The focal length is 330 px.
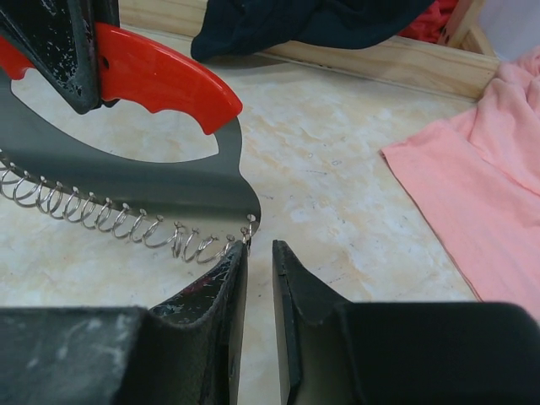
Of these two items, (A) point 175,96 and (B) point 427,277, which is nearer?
(A) point 175,96

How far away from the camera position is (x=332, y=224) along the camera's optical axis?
262 mm

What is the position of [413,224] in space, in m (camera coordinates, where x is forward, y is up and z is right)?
(0.273, -0.016, 0.119)

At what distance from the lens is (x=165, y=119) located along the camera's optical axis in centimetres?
31.6

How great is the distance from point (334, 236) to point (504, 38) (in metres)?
0.493

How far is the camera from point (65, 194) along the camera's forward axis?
174 millimetres

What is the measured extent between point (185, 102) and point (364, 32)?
299mm

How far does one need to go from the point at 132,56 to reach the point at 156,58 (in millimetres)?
10

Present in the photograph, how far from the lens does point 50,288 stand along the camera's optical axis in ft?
0.663

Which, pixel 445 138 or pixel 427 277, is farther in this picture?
pixel 445 138

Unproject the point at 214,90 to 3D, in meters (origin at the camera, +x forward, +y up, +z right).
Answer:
(0.124, 0.043, -0.021)

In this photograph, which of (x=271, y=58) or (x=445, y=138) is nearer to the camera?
(x=445, y=138)

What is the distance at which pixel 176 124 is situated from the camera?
314 millimetres

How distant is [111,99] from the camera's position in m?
0.141

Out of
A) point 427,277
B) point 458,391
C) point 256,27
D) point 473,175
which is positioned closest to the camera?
point 458,391

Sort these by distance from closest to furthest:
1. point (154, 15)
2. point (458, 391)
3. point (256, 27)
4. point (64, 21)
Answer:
point (458, 391), point (64, 21), point (256, 27), point (154, 15)

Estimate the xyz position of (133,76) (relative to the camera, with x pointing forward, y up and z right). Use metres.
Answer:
(0.130, 0.051, -0.054)

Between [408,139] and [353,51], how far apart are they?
0.465 feet

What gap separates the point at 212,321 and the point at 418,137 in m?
0.317

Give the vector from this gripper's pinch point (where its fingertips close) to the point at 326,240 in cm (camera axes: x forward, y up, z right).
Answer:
(10.2, -0.7, 4.6)

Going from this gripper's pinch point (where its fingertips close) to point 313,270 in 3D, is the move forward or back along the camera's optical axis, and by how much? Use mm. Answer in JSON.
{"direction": "forward", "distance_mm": 85}

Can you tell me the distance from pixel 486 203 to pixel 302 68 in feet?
0.840

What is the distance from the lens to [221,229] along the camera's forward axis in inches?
6.18

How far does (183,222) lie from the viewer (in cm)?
15.9

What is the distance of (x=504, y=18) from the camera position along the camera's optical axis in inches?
19.70

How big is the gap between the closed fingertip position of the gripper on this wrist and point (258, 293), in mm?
78

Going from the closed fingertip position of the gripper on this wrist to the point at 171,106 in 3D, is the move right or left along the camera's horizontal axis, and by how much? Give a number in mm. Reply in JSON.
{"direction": "left", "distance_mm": 36}
